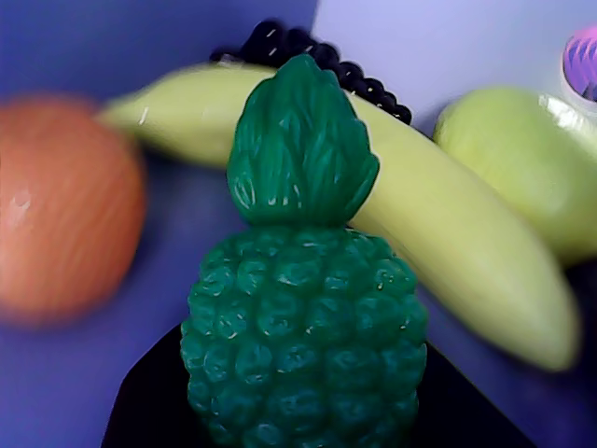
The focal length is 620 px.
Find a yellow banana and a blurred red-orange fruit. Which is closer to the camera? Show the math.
Yellow banana: pixel (457, 243), depth ≈ 16.0 cm
Blurred red-orange fruit: pixel (65, 206), depth ≈ 11.0 cm
Compare the depths: 11.0 < 16.0
Closer to the camera: blurred red-orange fruit
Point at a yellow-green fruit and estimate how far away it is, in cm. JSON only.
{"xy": [522, 159], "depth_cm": 18.8}
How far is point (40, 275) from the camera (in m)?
0.113
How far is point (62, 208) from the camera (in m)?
0.110
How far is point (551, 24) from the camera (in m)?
0.226
